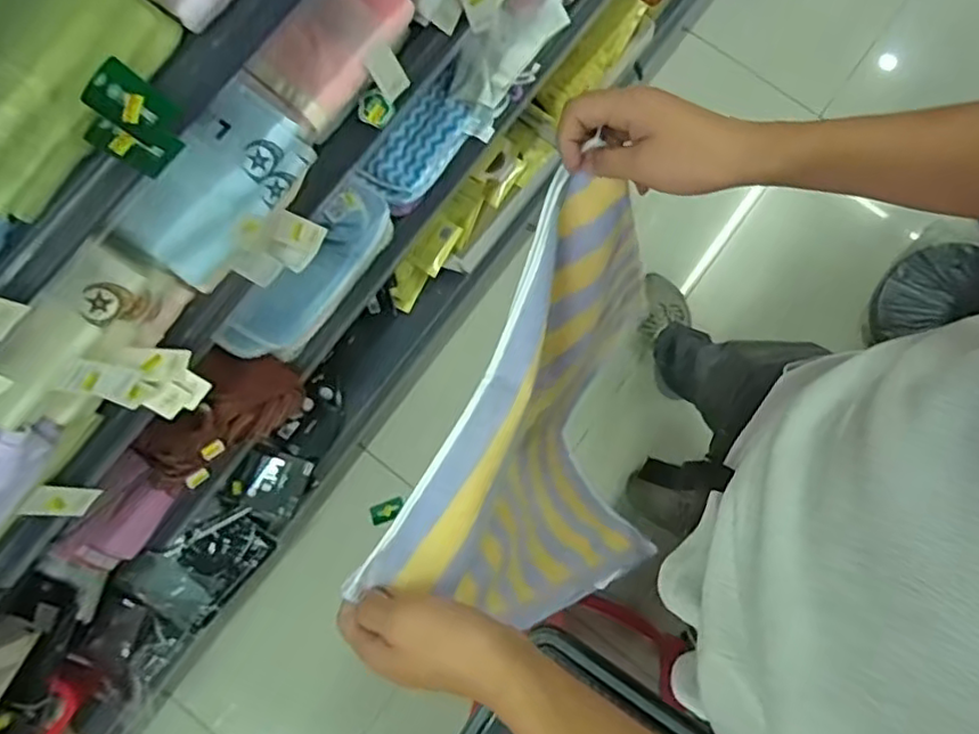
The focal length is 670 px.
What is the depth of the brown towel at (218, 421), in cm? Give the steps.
Edge pixels: (155, 478), (295, 370)
True size ≈ 25.8 cm
Size in pixels = √((295 − 155)² + (478 − 370)²) = 177 px
Depth = focal length × true size ÷ size in pixels = 670 × 25.8 ÷ 177 = 97.7 cm
